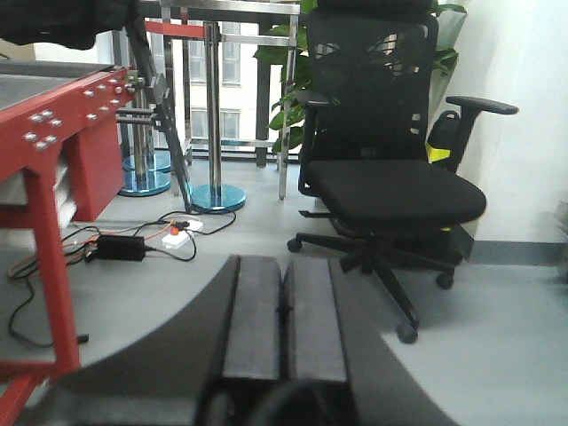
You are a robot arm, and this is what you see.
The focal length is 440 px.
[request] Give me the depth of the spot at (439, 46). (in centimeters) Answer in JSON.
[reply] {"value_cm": 204.5}
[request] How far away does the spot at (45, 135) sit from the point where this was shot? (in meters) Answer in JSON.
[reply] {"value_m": 0.793}
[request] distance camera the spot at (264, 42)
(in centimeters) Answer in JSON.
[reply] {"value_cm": 207.7}
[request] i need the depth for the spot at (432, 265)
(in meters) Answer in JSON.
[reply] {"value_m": 1.639}
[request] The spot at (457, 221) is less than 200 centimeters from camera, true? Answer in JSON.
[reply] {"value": true}
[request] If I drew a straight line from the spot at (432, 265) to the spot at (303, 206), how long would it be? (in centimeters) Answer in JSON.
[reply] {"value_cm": 80.1}
